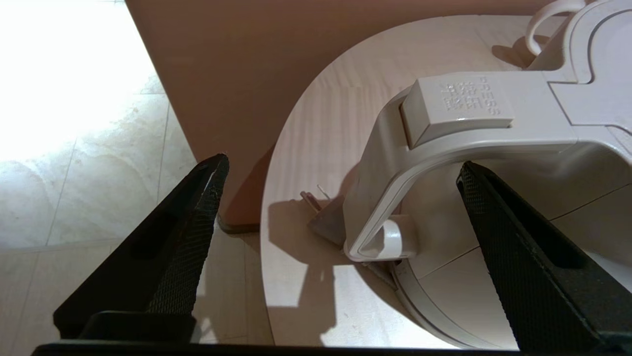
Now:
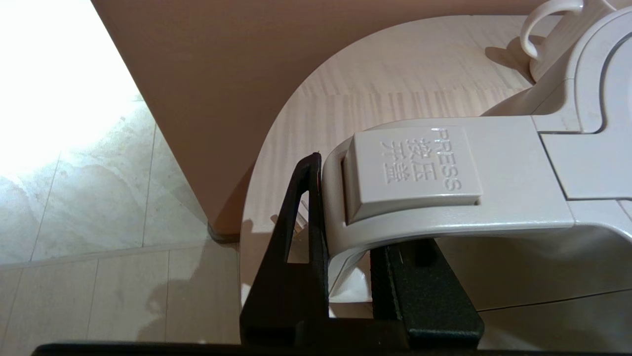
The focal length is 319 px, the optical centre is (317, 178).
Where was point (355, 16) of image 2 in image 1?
[368, 14]
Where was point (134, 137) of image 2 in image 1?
[146, 128]
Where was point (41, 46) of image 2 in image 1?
[58, 38]
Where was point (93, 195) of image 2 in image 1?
[106, 184]
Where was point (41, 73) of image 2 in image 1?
[58, 65]
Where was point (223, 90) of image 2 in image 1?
[240, 82]
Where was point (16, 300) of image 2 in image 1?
[32, 282]
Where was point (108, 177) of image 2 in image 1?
[121, 166]
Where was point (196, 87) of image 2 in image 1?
[214, 79]
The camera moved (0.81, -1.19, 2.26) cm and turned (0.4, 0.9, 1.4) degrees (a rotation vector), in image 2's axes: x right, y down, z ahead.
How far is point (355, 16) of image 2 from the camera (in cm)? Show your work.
Same point in image 1: (368, 14)
Lens distortion: small
Corrected for the turn = (368, 14) rotated by (-0.4, -0.9, -1.4) degrees = (359, 16)
Parallax in x = 359 − 355 = 4 px, too small to triangulate
Estimated depth ≈ 40.8 cm
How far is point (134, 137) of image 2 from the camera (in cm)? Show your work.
Same point in image 1: (146, 128)
Lens distortion: small
Corrected for the turn = (146, 128) rotated by (-0.4, -0.9, -1.4) degrees = (139, 134)
Parallax in x = 139 − 134 = 5 px, too small to triangulate
Estimated depth ≈ 114.7 cm
